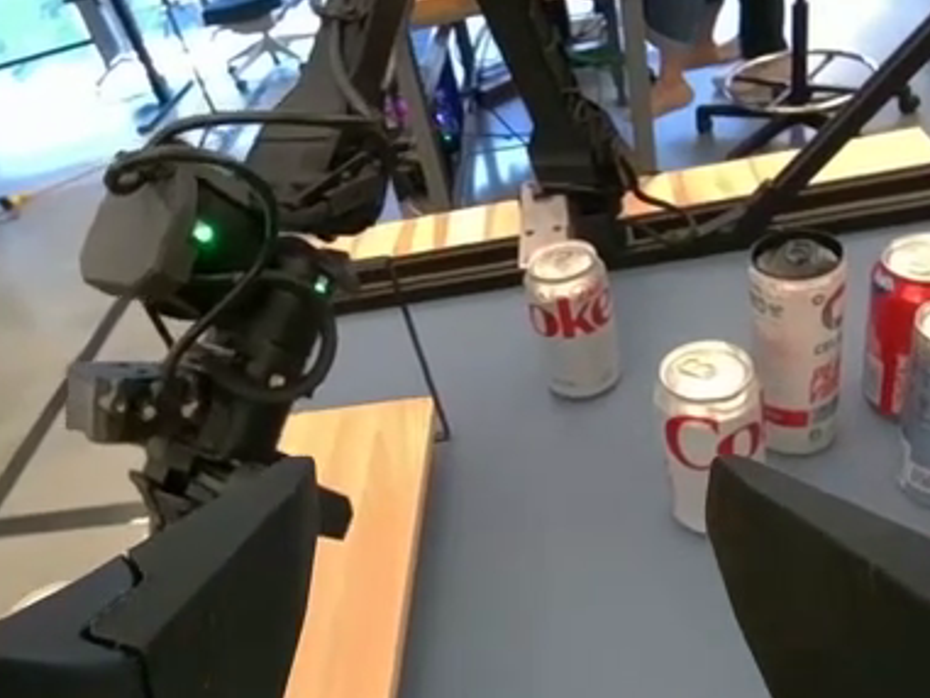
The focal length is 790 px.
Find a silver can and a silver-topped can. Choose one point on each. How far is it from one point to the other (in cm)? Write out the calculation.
Silver can: pixel (706, 394), depth ≈ 47.5 cm
Silver-topped can: pixel (569, 320), depth ≈ 62.6 cm
Gap across the image ≈ 7.6 cm
Depth gap = 62.6 − 47.5 = 15.1 cm
Total distance = √(gap across the image² + depth gap²) = √(7.6² + 15.1²) = 16.9 cm
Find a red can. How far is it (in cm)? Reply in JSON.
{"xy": [928, 264], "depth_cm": 51.2}
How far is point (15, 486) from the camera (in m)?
2.024
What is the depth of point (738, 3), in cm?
265.6
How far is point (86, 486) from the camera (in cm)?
195.4
